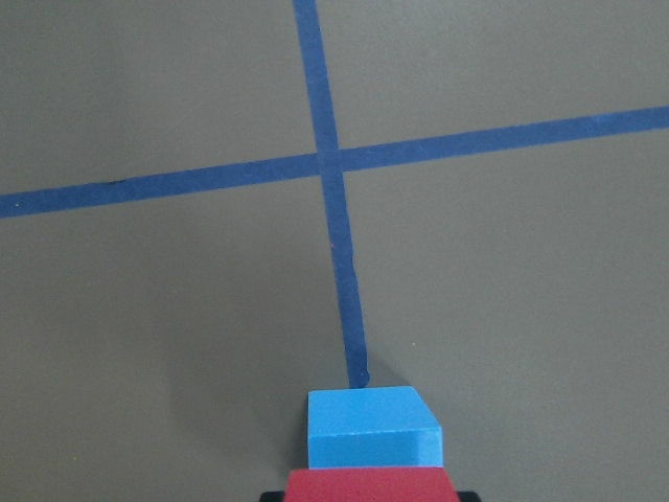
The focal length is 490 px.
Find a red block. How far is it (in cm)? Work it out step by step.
Pixel: (367, 485)
Edge pixels: (287, 484), (452, 484)
Size in the image = 452 - 287 = 165 px
True size ~ 4.5 cm
Distance = focal length * true size / size in the image = 490 * 4.5 / 165 = 13.4 cm
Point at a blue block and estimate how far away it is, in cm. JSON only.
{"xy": [372, 423], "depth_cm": 17.6}
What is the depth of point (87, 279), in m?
0.211
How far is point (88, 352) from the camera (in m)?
0.212
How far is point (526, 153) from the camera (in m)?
0.218
